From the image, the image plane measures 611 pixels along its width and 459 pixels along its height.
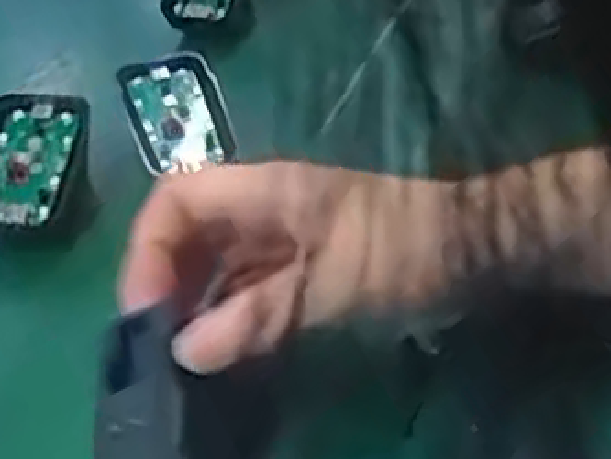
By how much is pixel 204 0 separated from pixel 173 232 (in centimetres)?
26.2

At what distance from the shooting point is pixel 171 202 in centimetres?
35.6

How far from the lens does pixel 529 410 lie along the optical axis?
0.381m

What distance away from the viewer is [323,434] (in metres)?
0.383

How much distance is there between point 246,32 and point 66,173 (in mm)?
182

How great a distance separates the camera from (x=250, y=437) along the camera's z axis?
368mm

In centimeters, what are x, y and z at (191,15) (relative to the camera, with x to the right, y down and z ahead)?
(-6.3, -11.9, 58.6)

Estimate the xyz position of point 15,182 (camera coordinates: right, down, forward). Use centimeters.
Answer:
(-12.3, -2.0, 45.6)

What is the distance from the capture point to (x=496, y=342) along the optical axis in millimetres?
400

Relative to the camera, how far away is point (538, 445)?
0.376m

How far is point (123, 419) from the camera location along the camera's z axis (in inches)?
13.14

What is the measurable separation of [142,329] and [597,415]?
169 millimetres

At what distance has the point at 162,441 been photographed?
1.047ft

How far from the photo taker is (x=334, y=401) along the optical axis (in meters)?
0.389

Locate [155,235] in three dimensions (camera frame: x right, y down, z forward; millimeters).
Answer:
(-50, 2, 356)

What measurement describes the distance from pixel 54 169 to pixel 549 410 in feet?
0.758

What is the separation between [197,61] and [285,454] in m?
0.209
